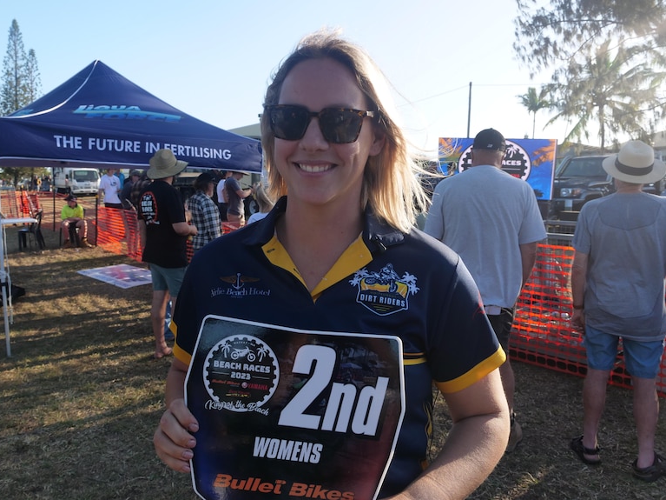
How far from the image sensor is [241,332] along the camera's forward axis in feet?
3.78

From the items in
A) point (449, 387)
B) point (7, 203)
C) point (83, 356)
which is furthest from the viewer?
point (7, 203)

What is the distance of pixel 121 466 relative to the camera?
3249mm

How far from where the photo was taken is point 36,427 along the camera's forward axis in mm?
3740

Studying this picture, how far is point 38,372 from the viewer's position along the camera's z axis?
4806 mm

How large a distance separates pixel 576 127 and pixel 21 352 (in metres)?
29.1

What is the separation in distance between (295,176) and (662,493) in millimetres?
3141

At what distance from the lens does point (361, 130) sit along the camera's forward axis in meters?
1.27

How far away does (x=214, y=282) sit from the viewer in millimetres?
1282

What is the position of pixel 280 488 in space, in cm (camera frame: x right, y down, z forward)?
(-12, 53, 111)

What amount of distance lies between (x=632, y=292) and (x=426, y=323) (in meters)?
2.59

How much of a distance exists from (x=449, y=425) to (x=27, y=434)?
3155 mm

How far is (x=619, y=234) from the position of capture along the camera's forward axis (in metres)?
3.18

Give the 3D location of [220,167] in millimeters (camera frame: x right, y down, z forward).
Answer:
(-1579, -1163, 6921)

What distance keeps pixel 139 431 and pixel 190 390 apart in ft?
9.62

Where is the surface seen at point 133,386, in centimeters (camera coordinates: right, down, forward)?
(-181, 124, 445)

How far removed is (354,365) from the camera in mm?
1109

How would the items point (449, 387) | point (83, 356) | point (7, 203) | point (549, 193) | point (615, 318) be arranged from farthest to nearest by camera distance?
1. point (7, 203)
2. point (549, 193)
3. point (83, 356)
4. point (615, 318)
5. point (449, 387)

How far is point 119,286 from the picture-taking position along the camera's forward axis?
331 inches

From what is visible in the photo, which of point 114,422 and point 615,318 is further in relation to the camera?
point 114,422

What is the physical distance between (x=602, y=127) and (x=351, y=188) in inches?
1036

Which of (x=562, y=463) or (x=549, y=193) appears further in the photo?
(x=549, y=193)
